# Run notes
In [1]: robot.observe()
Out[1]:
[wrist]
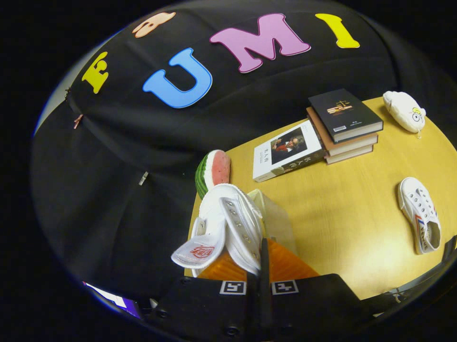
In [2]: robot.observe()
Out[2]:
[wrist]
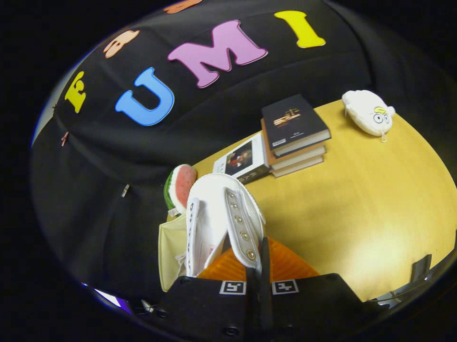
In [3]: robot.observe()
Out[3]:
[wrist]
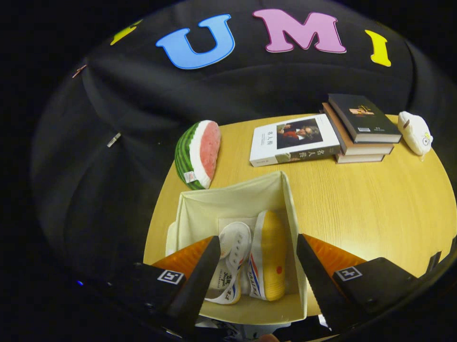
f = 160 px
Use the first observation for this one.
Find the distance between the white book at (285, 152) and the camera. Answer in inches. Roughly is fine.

19 inches or so.

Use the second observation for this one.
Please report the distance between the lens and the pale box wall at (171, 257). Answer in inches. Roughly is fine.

Roughly 15 inches.

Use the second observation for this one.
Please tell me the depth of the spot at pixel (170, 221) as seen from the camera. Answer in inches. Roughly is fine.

That's 16 inches.

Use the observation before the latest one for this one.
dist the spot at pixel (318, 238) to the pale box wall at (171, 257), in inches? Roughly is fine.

Looks like 16 inches.

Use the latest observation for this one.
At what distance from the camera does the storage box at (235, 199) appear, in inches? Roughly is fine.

The storage box at (235, 199) sits about 11 inches away.

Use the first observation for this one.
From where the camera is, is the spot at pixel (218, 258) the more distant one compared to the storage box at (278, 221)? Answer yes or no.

No.

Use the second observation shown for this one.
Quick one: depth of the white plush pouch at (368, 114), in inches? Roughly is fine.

It's roughly 11 inches from the lens.

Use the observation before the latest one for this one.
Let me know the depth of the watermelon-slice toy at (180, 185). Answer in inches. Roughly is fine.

The depth is 26 inches.

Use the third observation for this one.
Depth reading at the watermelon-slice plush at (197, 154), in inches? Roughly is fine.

Roughly 18 inches.

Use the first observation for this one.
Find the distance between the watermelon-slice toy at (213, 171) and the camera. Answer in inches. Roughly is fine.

Roughly 24 inches from the viewpoint.

